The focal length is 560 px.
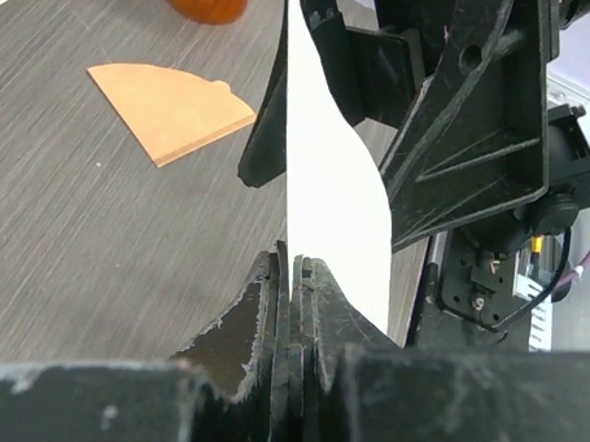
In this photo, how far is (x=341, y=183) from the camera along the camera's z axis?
0.537ft

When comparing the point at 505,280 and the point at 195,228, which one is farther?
the point at 505,280

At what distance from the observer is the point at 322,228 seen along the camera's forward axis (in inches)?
5.97

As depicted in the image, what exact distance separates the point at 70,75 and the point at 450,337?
0.404 metres

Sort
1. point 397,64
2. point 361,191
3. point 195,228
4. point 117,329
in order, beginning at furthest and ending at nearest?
point 195,228 > point 117,329 > point 397,64 > point 361,191

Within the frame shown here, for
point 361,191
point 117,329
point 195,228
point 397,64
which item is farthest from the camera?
point 195,228

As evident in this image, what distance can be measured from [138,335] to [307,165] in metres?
0.297

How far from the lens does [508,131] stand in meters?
0.209

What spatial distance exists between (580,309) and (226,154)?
14.74 inches

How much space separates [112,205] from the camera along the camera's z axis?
0.446 meters

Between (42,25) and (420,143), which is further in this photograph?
(42,25)

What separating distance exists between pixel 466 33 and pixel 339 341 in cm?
13.5

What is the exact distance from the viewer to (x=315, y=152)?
0.499ft

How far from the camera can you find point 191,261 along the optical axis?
44.4cm

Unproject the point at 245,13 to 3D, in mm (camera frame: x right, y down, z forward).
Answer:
(-54, -228, 606)

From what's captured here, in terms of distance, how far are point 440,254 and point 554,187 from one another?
129mm

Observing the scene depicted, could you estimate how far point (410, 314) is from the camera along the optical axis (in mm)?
487

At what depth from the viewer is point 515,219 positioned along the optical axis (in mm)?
478

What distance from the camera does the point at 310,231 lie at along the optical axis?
0.477ft

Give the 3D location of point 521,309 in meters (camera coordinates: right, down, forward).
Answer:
(0.208, 0.081, 0.513)

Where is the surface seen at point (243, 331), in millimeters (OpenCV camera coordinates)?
(-8, 18, 91)

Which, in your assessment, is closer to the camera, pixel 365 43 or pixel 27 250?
pixel 365 43

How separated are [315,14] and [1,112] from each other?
317 millimetres
